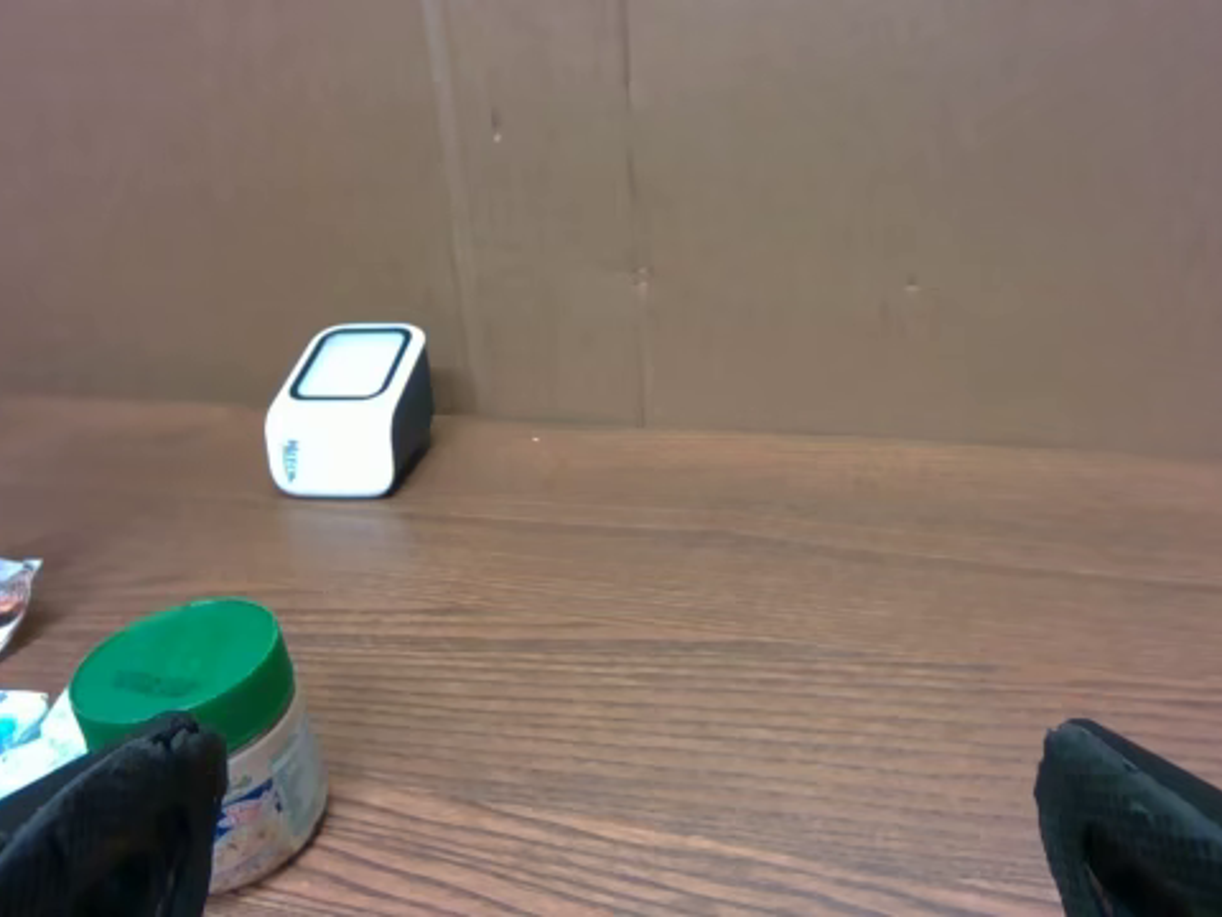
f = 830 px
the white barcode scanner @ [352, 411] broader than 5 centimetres Yep.
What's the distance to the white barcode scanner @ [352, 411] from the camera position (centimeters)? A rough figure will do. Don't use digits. Fifty-five centimetres.
